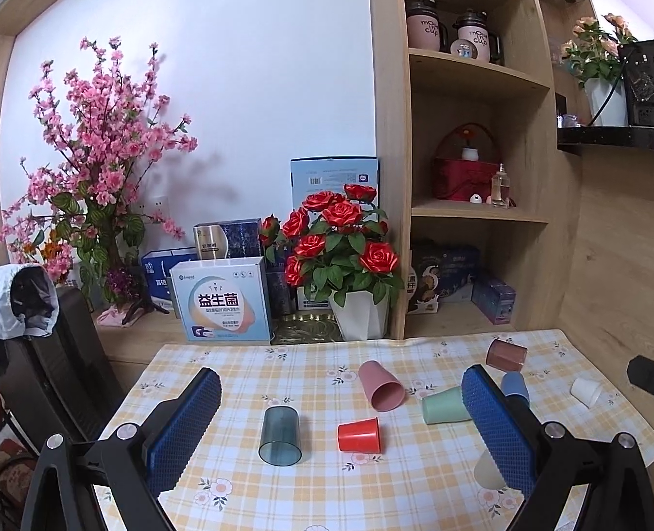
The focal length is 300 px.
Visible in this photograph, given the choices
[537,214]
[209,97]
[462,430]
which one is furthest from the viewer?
[209,97]

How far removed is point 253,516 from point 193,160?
1053mm

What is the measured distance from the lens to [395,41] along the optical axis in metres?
0.553

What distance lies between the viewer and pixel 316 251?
0.607m

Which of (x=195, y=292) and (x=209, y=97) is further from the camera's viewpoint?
(x=209, y=97)

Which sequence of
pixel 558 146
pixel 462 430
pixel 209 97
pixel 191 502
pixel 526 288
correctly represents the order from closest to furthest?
1. pixel 191 502
2. pixel 462 430
3. pixel 558 146
4. pixel 526 288
5. pixel 209 97

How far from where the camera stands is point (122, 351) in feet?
2.558

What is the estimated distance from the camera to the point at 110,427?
444mm

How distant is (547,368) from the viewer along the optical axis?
573 mm

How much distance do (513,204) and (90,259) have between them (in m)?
1.494

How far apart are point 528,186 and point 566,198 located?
0.424 feet

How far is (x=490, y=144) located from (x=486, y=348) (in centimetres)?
67.7

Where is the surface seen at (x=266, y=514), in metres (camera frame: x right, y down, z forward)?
(-0.095, 0.362, 0.319)

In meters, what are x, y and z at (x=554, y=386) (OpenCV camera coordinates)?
(0.532, 0.278, 0.507)

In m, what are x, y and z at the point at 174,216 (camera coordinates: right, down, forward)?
(-0.577, -0.189, 1.021)

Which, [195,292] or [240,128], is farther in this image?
[240,128]

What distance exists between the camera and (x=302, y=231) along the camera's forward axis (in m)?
0.654

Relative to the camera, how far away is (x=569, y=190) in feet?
1.987

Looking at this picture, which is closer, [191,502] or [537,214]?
[191,502]

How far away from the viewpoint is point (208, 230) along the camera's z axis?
0.855m

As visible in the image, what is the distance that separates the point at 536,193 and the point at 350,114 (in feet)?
2.075

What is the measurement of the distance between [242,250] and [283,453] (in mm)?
602

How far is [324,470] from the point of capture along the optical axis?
1.319 feet
